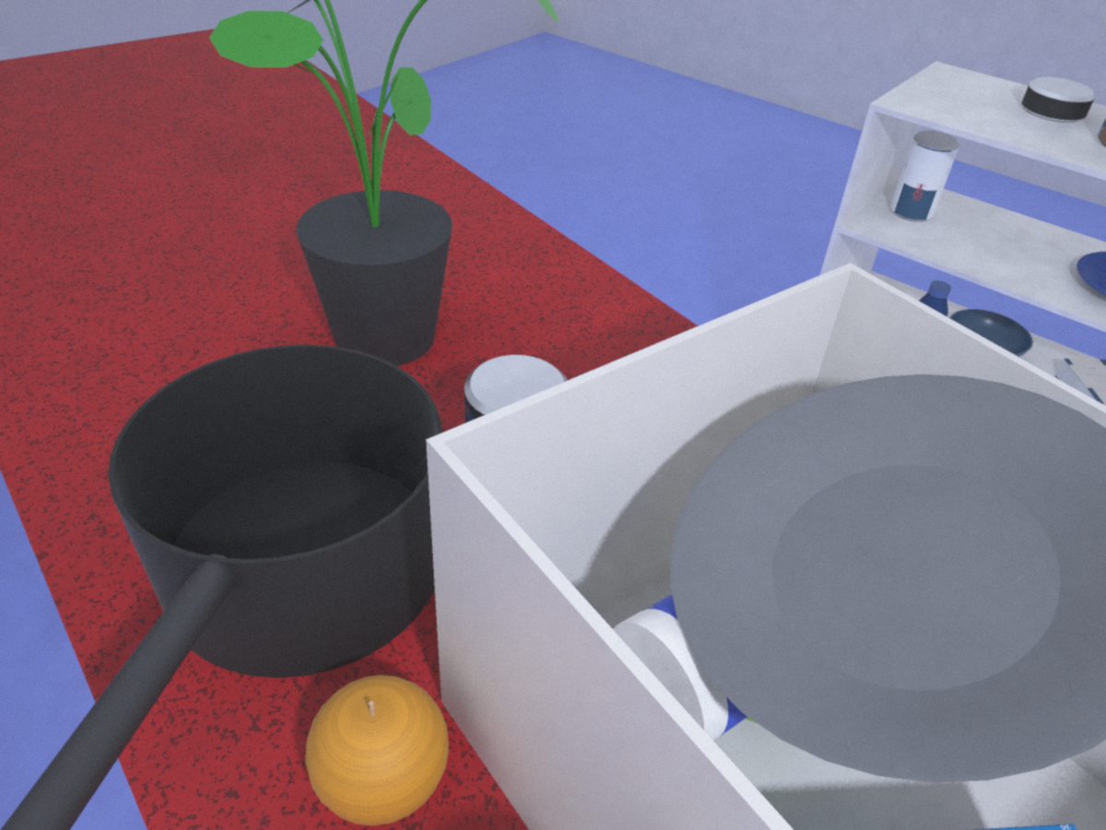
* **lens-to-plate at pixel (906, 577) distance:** 39.6 cm
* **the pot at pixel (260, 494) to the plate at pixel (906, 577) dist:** 46.3 cm
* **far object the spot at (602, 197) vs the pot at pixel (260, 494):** the spot at (602, 197)
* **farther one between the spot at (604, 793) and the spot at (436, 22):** the spot at (436, 22)
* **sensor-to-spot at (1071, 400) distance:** 44.4 cm
